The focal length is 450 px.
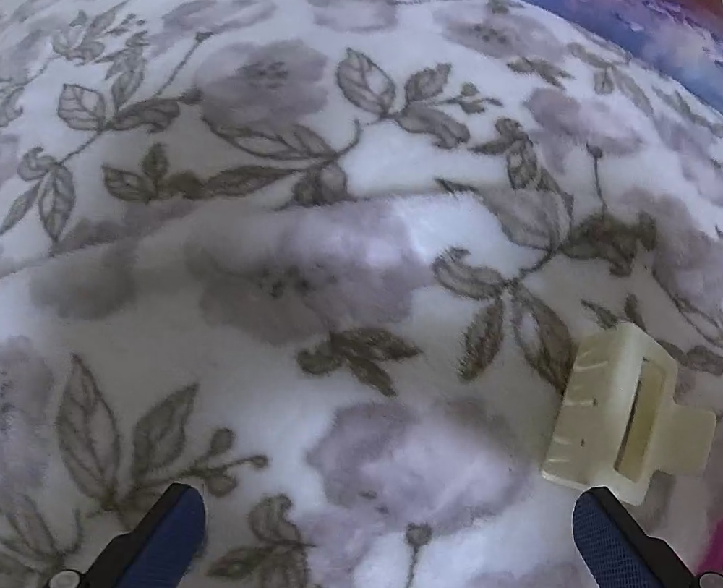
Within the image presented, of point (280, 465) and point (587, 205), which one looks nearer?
point (280, 465)

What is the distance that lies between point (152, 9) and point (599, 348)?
0.302m

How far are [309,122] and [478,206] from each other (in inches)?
3.15

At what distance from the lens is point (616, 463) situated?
0.111m

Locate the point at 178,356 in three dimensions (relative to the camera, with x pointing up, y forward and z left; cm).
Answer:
(-1.9, 13.6, 6.0)

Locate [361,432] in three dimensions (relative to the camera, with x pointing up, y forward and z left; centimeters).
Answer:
(-4.2, 13.1, 0.0)

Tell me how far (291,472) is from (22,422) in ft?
0.340

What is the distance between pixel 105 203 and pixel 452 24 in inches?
7.80

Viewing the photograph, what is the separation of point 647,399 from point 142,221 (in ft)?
0.623

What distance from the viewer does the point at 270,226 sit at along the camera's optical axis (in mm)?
143

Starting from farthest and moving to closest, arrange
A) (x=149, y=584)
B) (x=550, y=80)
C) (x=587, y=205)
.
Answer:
(x=550, y=80) → (x=587, y=205) → (x=149, y=584)

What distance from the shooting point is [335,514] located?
121 mm

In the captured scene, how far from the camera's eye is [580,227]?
152mm

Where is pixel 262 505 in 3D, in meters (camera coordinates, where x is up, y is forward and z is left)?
(-0.062, 0.120, 0.030)

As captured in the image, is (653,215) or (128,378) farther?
(653,215)

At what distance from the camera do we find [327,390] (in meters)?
0.135

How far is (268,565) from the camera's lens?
11.3cm

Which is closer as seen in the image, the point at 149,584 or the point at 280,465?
the point at 149,584

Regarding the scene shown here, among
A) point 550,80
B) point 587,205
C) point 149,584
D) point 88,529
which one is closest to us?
point 149,584

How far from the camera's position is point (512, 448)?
5.14 inches

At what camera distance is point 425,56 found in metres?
0.200

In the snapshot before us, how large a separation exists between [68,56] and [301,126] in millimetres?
177

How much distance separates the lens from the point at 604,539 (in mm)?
82
